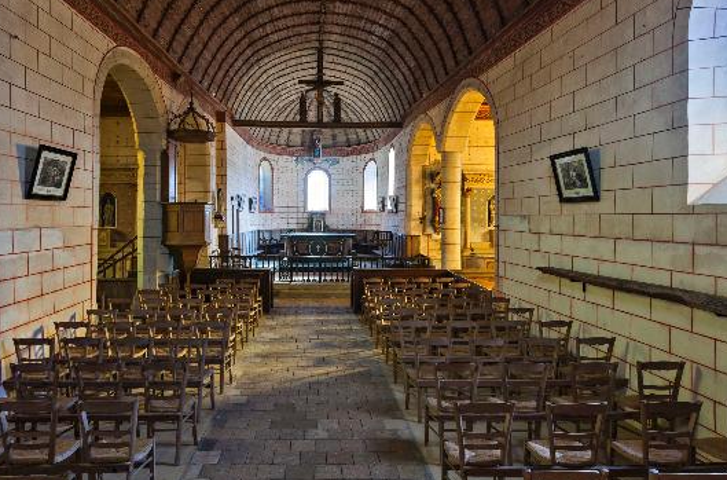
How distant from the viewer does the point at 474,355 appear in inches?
276

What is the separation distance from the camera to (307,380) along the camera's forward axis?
849 cm

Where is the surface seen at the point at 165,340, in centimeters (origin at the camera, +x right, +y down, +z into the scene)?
(-236, 120, 698)

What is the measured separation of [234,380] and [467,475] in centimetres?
471

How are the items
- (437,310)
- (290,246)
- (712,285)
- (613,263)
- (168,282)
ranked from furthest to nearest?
(290,246), (168,282), (437,310), (613,263), (712,285)

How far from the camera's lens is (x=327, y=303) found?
15672 millimetres

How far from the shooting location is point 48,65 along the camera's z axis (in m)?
7.99

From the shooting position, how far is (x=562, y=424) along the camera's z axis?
693 cm

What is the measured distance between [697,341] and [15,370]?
6800 mm

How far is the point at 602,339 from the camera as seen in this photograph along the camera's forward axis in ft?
23.5

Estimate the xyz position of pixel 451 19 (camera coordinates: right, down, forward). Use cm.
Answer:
(196, -498, 1364)

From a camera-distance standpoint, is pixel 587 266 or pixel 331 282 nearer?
pixel 587 266

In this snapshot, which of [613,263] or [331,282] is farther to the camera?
[331,282]

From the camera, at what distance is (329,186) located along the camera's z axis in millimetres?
33121

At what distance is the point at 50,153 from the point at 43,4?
80.4 inches

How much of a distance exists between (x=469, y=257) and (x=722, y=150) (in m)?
12.3

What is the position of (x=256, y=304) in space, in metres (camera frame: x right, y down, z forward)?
(-2.27, 1.36, 12.48)

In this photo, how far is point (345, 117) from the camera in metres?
31.3

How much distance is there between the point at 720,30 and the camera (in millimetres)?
6345

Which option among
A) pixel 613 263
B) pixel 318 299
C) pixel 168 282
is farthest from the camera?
pixel 318 299

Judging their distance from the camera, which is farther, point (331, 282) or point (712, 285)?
point (331, 282)

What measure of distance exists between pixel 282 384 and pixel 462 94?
8885 mm

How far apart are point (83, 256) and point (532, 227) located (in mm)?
7455
